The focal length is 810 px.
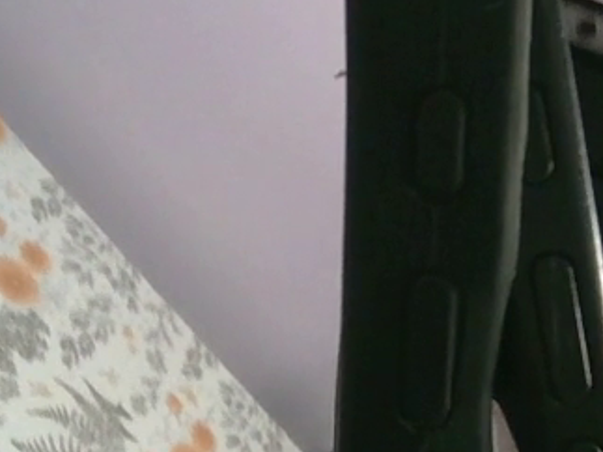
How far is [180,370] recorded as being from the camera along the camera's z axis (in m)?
0.717

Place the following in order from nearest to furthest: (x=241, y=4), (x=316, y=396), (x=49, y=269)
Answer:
(x=49, y=269) < (x=241, y=4) < (x=316, y=396)

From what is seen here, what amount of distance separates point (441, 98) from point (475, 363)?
19mm

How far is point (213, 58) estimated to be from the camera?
75.8cm

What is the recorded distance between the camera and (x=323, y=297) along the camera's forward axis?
32.18 inches

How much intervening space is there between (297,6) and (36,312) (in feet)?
1.138

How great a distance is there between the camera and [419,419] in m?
0.060

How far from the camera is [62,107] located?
790 millimetres

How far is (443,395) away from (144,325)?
2.209 ft

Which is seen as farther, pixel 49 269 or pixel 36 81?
pixel 36 81

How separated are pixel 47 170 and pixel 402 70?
73.4 centimetres

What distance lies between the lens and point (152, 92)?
0.775 metres

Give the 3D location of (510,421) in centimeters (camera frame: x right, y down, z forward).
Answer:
(1.7, 1.6, 6.5)

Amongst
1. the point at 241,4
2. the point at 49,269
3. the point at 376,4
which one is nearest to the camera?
the point at 376,4

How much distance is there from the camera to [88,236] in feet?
2.410

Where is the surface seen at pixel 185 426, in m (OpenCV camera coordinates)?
(-0.094, 0.165, 0.672)

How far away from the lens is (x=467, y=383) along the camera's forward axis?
59 millimetres

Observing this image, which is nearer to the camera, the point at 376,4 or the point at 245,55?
the point at 376,4

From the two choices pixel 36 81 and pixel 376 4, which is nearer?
pixel 376 4

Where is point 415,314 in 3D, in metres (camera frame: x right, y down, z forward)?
(0.008, 0.006, 0.059)

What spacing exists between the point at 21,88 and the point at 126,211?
151mm

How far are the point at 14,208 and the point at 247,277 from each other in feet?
0.794

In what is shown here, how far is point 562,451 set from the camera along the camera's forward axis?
64 mm
